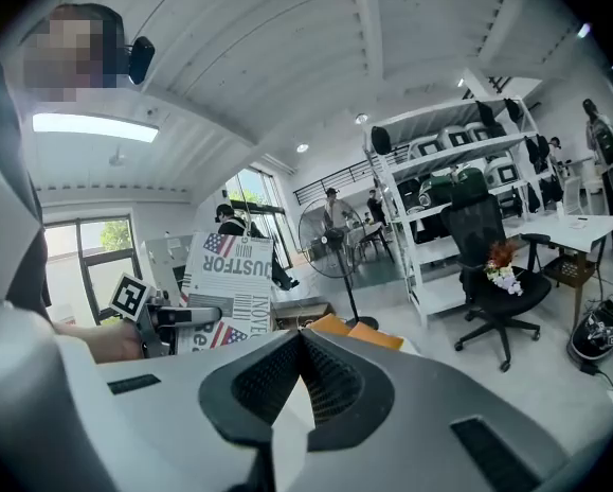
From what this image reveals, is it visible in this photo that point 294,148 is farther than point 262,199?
Yes

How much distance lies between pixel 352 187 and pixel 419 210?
6.76 meters

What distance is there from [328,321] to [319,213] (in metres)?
1.06

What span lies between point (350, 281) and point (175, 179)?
3606 mm

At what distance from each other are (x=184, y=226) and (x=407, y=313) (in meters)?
3.99

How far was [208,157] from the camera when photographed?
220.5 centimetres

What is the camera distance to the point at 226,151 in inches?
89.39

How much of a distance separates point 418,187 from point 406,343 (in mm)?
1817

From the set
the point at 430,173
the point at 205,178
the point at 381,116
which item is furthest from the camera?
the point at 381,116

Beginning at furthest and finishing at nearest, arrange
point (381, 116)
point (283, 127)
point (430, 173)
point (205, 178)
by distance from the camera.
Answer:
point (381, 116) → point (205, 178) → point (283, 127) → point (430, 173)

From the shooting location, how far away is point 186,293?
236mm

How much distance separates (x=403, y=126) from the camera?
1.23 m

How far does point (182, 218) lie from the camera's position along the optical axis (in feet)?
8.98

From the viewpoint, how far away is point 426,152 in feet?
3.85

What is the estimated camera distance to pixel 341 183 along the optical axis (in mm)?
7617

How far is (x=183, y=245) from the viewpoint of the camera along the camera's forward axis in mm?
2286

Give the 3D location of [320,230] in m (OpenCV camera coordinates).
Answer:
(0.146, -0.163, 1.683)

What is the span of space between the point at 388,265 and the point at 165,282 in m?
3.56

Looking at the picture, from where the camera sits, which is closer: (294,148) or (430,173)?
(430,173)

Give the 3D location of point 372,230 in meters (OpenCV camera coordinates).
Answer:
(1.150, -0.272, 2.697)

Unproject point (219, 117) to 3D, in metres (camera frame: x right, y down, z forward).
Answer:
(-1.063, -1.624, 1.530)

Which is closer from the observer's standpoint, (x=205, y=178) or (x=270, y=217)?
(x=205, y=178)

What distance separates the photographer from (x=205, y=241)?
0.28 metres
